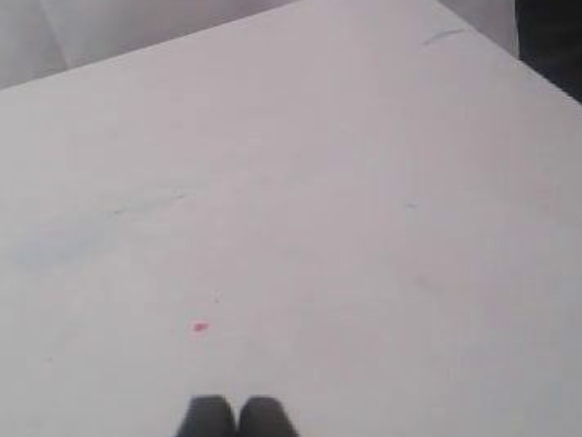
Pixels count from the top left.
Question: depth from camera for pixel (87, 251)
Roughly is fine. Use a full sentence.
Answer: Seen from the camera, pixel (87, 251) lies at a depth of 0.43m.

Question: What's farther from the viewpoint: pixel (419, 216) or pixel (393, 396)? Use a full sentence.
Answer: From the camera's viewpoint, the farther of pixel (419, 216) and pixel (393, 396) is pixel (419, 216).

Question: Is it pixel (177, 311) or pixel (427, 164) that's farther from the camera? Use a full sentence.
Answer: Of pixel (177, 311) and pixel (427, 164), the one sitting further away is pixel (427, 164).

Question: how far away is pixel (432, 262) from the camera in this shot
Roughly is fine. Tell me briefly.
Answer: In camera coordinates, pixel (432, 262) has a depth of 0.37m.

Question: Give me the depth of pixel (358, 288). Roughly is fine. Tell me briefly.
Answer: The photo places pixel (358, 288) at a depth of 0.37m.

